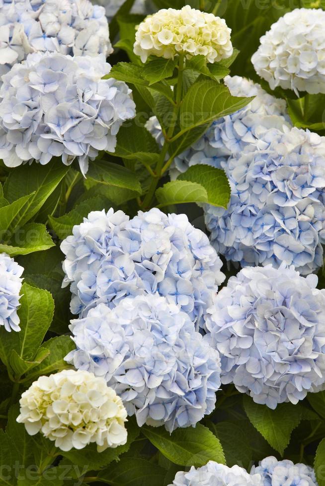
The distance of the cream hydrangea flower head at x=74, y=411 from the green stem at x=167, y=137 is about 1.6 ft.
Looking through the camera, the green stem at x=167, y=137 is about 4.5 ft away.
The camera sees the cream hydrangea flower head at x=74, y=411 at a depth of 3.3 ft.
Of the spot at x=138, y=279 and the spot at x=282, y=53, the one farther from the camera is the spot at x=282, y=53.
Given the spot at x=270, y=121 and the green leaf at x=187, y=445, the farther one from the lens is the spot at x=270, y=121.
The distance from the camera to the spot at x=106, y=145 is 4.3 ft.
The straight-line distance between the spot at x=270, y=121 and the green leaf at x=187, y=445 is 1.6 ft.
